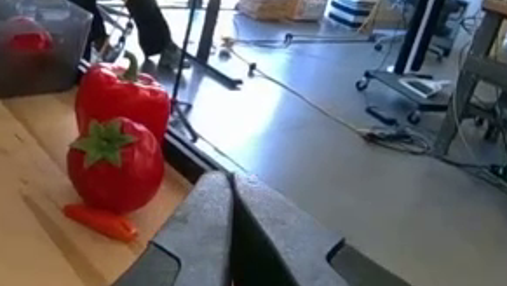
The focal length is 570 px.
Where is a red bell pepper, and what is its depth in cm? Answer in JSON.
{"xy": [122, 91], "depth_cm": 44.6}
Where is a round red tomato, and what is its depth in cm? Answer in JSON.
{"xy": [114, 161], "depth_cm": 38.3}
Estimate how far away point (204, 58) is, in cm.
358.9
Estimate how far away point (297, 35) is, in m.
5.009
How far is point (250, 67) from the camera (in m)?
3.846
